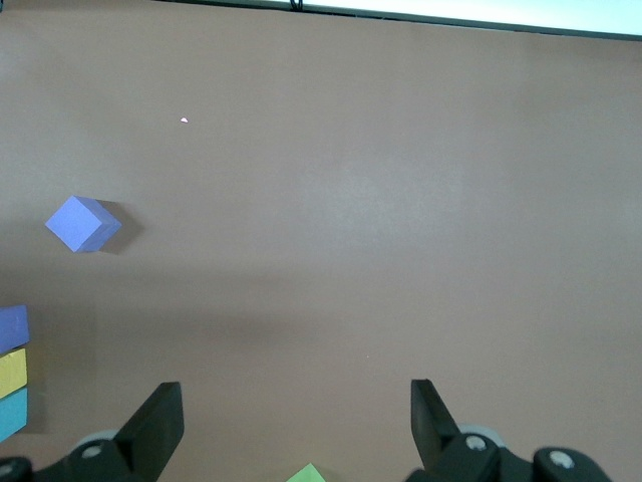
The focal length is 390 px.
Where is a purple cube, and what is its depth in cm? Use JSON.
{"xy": [83, 225], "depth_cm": 55.6}
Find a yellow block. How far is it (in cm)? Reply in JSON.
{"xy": [16, 366], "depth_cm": 60.0}
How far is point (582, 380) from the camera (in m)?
0.651
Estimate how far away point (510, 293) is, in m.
0.642
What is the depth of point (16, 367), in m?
0.600
